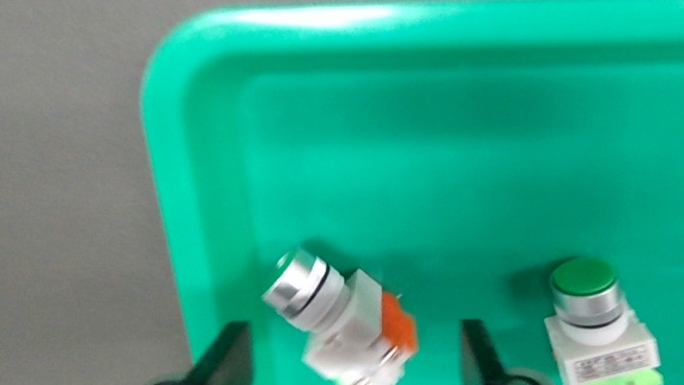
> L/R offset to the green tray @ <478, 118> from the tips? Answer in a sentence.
My estimate is 48 mm right.
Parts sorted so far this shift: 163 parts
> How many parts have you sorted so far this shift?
163 parts
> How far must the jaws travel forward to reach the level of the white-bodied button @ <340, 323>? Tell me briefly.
18 mm in the pointing direction.
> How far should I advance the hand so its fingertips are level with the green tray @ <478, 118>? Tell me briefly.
Still 32 mm.
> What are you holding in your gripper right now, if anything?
The gripper does not appear to be holding anything, though a part with a silver ring lies in view between its fingers.
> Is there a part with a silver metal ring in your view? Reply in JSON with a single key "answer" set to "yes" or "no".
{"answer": "yes"}
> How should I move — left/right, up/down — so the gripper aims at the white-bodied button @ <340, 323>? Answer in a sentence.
I'd say 7 mm left and 6 mm up.
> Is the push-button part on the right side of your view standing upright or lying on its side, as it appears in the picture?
It appears upright in the picture, with its green cap at the top.
